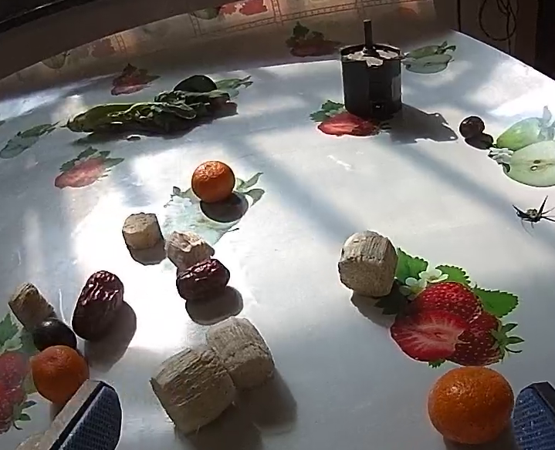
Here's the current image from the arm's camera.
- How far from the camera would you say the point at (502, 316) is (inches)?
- The point at (502, 316) sits about 9 in away.
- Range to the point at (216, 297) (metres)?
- That's 0.27 m.
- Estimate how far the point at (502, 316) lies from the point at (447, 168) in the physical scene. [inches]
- Roughly 6 in.
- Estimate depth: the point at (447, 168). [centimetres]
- It's about 35 cm away.
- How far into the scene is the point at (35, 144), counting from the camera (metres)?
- 0.54 m from the camera.
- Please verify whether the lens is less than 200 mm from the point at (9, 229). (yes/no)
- No
